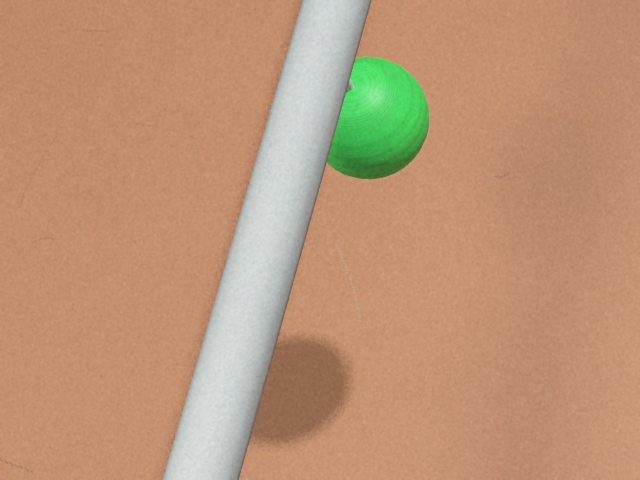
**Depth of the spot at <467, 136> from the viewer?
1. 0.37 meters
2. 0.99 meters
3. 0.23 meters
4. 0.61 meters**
2.

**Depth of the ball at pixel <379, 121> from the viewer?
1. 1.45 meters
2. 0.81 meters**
2.

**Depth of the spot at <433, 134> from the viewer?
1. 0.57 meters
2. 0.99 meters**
2.

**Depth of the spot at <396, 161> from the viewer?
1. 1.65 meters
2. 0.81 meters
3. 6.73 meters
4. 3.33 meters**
2.

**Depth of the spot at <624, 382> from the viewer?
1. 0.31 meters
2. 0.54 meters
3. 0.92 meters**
3.

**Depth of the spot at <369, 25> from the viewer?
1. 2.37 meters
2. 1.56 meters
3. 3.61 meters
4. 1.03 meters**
4.

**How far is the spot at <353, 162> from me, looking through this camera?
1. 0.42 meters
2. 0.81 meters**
2.

